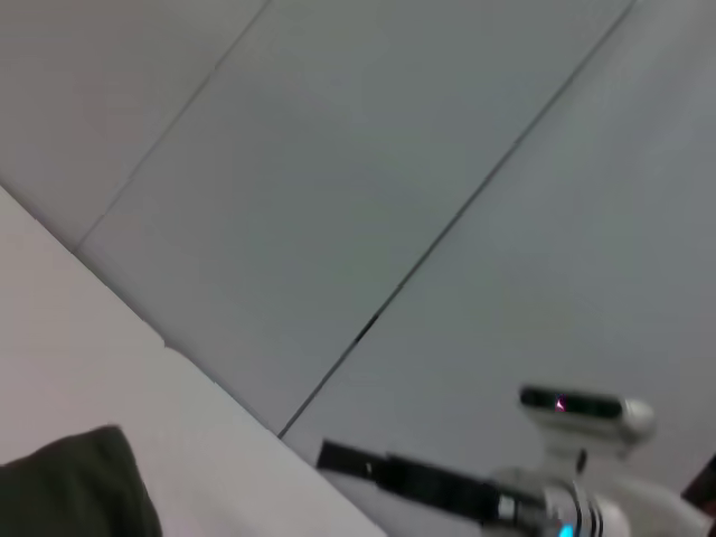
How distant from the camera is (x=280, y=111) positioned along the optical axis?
874 mm

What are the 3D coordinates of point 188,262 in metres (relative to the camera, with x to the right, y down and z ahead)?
(-0.211, -0.014, 0.888)

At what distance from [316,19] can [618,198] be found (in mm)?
431

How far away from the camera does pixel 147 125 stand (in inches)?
35.94

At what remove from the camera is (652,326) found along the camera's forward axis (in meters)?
0.756

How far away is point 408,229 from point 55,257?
1.450 feet

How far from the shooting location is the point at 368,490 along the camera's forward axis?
2.683 feet

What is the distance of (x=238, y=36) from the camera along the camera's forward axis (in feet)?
2.936

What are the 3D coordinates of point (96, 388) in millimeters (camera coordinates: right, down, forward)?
(-234, 107, 633)

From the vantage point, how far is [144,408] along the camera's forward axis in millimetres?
665

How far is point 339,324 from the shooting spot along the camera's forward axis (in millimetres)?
839

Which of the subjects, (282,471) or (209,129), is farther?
(209,129)

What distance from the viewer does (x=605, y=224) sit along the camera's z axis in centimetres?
77.3

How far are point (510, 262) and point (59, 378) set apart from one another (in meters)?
0.494

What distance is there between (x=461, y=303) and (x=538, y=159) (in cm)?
19.0

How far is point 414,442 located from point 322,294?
0.687ft

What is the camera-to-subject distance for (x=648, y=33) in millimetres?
771

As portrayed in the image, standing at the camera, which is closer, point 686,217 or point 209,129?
point 686,217

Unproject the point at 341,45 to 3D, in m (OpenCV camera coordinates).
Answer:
(-0.011, -0.287, 0.862)

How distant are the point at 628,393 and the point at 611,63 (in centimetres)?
37.1
